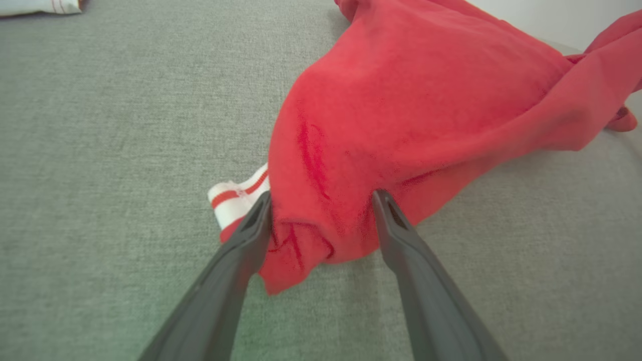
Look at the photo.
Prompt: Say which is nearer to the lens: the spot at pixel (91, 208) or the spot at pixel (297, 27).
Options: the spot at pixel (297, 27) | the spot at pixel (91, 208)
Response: the spot at pixel (91, 208)

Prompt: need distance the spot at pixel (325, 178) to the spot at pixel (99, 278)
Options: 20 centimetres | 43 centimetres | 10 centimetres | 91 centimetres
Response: 10 centimetres

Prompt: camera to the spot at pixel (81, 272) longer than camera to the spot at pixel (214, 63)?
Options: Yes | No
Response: No

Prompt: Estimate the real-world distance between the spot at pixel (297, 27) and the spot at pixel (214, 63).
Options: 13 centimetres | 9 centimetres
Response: 9 centimetres

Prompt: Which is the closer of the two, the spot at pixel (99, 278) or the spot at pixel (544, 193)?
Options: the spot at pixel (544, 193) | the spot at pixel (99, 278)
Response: the spot at pixel (99, 278)

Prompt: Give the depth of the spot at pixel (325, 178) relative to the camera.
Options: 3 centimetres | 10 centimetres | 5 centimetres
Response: 10 centimetres

